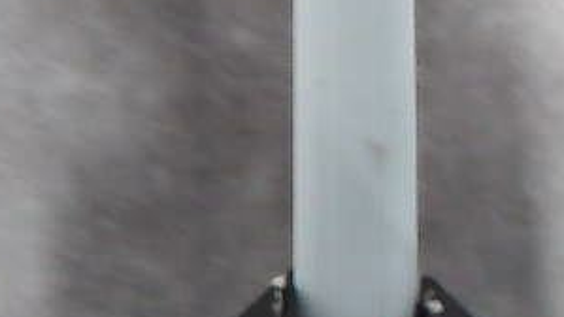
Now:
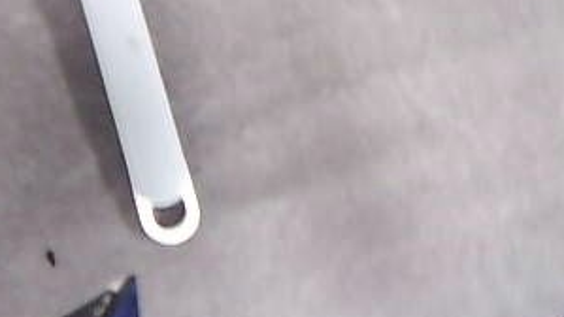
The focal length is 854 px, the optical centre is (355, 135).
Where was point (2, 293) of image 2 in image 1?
out of view
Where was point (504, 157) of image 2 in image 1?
out of view
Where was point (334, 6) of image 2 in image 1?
out of view
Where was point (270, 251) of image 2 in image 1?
out of view
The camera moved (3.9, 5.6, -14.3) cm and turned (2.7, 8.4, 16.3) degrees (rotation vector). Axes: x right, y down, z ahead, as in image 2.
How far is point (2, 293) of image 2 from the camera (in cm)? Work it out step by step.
Match in image 1: out of view, so can't triangulate
Depth ≈ 26.5 cm
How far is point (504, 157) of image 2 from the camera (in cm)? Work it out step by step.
Match in image 1: out of view, so can't triangulate
Depth ≈ 32.3 cm
